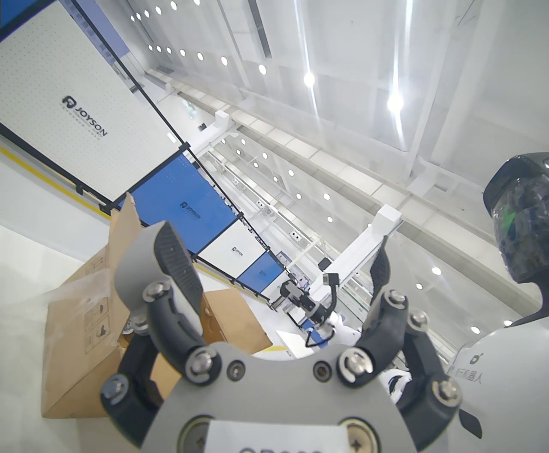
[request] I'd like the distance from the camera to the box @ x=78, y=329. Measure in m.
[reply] roughly 0.282 meters
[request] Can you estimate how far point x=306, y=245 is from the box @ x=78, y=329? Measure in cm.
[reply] roughly 880.6 centimeters
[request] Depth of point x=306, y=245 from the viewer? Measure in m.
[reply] roughly 8.938 meters
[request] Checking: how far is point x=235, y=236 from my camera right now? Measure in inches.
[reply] roughly 150.6 inches
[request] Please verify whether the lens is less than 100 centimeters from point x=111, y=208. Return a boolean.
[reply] false
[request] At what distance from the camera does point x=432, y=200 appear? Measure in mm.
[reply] roughly 6127 millimeters
